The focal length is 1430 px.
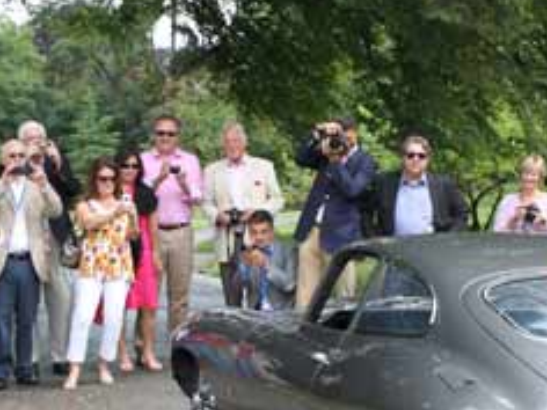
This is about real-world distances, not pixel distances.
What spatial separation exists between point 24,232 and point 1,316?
29.5 inches

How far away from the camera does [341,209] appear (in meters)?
11.9

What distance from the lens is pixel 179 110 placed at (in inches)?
2055

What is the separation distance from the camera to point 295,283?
1242 cm

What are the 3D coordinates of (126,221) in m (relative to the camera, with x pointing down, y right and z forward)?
(0.14, -1.26, 12.28)

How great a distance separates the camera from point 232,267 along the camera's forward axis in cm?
1309

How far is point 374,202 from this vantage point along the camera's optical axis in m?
11.6

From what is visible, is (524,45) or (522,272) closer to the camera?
(522,272)

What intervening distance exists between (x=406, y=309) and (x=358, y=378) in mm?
405

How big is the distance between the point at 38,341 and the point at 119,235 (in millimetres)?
2304

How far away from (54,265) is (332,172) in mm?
2570

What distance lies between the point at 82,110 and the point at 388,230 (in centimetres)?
5334

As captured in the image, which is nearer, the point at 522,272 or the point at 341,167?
the point at 522,272

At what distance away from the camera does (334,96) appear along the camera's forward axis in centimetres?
1623

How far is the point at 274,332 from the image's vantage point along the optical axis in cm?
787

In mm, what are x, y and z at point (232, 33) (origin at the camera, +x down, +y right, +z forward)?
(-1952, -461, 16333)

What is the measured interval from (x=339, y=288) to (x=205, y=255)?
17676 millimetres

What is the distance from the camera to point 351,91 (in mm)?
16163

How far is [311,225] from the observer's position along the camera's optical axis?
40.3 ft

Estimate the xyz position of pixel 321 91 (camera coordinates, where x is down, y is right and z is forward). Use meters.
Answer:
(-1.28, 0.54, 16.17)

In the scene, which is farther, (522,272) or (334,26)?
(334,26)

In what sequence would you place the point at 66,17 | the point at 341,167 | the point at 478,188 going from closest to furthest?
1. the point at 341,167
2. the point at 66,17
3. the point at 478,188

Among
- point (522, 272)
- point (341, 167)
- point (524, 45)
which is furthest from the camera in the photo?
point (524, 45)
